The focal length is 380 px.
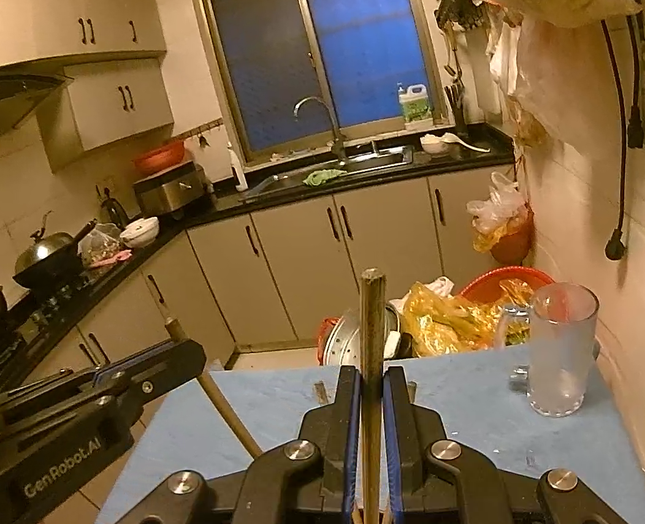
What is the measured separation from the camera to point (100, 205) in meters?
1.75

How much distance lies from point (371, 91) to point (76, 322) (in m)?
1.70

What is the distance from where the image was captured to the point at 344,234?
1.50 metres

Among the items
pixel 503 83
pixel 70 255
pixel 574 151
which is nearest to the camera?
pixel 574 151

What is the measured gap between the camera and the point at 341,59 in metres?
1.77

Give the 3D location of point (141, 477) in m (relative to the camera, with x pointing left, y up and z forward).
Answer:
(0.280, -0.312, 0.449)

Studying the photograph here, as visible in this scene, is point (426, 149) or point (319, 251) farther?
point (319, 251)

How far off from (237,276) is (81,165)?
3.430 ft

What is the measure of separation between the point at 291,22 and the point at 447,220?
1.35 metres

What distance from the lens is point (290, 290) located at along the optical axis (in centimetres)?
169.4

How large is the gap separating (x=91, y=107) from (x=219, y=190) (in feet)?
2.87

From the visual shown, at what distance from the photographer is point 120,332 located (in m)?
1.20

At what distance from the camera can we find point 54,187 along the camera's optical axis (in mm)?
1464

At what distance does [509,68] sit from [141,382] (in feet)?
2.88

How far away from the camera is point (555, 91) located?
17.34 inches

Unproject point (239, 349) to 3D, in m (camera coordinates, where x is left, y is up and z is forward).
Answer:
(0.450, -0.462, 1.950)

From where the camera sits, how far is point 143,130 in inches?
68.64

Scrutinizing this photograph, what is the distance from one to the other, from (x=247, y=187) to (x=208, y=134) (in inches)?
19.12

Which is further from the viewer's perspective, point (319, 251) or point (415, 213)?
point (319, 251)

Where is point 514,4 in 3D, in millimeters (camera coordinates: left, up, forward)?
(-235, 341, 357)

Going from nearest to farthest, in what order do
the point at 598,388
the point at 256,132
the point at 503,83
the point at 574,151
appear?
the point at 598,388 → the point at 574,151 → the point at 503,83 → the point at 256,132

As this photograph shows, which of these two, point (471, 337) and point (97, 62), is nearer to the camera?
point (471, 337)

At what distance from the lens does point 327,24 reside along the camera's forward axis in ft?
5.57
